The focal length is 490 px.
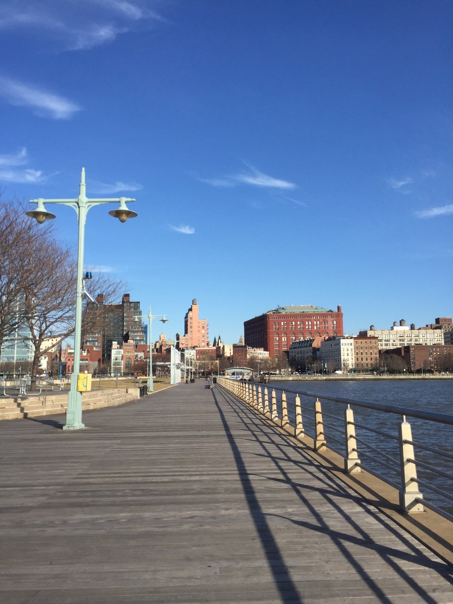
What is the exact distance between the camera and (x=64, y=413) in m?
19.2

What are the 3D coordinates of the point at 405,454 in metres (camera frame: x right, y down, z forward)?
(1.83, 1.56, 5.01)

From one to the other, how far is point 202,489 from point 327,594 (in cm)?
311

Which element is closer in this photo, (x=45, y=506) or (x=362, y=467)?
(x=45, y=506)

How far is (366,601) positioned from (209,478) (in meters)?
3.88

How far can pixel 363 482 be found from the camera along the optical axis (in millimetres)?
6301

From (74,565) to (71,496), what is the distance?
2.22m

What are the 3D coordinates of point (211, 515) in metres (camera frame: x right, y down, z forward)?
(-0.16, 2.19, 5.02)

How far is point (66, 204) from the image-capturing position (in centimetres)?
1324

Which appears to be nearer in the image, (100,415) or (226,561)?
(226,561)

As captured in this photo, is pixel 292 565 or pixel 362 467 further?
pixel 362 467

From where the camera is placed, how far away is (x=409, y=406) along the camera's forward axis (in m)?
45.7

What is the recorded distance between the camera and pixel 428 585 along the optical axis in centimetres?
333

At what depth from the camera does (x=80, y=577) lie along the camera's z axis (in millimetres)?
3529

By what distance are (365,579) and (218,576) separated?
1040 mm

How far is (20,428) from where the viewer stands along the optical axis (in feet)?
44.8

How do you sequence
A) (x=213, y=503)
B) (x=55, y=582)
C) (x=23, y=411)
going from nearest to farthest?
(x=55, y=582), (x=213, y=503), (x=23, y=411)

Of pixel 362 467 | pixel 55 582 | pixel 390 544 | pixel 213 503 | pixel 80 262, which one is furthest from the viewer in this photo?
pixel 80 262

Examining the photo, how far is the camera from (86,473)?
723cm

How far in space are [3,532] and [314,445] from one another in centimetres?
606

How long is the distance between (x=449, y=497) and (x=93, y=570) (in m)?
3.01

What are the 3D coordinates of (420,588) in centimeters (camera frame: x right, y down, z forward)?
(130, 193, 329)

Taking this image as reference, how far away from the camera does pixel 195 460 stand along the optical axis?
321 inches
